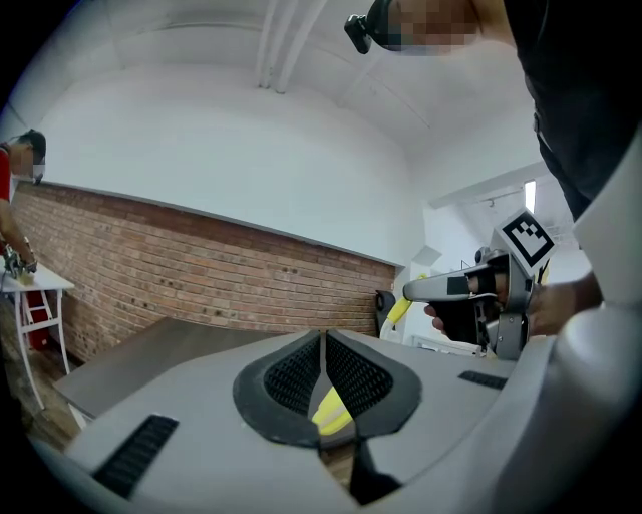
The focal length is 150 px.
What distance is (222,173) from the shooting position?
2.536 ft

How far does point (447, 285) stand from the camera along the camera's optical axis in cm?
13.7

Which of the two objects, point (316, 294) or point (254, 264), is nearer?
point (254, 264)

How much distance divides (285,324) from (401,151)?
8.357 ft

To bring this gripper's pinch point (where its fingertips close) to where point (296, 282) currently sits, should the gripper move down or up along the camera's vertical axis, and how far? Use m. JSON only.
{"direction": "down", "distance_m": 0.136}

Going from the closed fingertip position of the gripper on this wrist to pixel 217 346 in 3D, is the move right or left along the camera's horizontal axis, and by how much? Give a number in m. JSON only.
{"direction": "left", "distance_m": 0.503}

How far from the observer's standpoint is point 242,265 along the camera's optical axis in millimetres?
914

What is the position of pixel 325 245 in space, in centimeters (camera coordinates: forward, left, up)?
(109.7, -2.7, 7.8)

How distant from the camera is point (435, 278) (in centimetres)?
15.0

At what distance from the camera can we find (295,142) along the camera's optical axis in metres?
1.02

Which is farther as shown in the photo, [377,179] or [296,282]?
[377,179]

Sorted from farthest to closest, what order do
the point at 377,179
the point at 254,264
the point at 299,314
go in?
the point at 377,179 → the point at 299,314 → the point at 254,264

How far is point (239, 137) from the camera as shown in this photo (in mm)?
830

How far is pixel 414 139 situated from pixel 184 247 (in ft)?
9.55

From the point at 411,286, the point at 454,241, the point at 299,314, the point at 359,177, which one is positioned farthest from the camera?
the point at 454,241

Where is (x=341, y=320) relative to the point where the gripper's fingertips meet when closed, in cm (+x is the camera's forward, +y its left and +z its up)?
(108.4, -15.6, -48.4)

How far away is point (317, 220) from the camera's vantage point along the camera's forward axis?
3.397ft

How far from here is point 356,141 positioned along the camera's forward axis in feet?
4.39

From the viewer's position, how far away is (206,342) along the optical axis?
22.37 inches

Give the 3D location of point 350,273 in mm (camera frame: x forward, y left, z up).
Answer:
(1283, -247, -150)

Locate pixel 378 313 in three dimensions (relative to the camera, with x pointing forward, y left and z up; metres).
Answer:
(1.023, -0.413, -0.419)

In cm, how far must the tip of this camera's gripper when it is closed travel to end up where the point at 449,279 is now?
13.9

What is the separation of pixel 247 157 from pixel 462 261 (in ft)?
10.71

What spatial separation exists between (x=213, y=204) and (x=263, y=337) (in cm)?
84.7

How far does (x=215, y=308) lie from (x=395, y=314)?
1016 mm

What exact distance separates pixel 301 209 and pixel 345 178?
525 millimetres
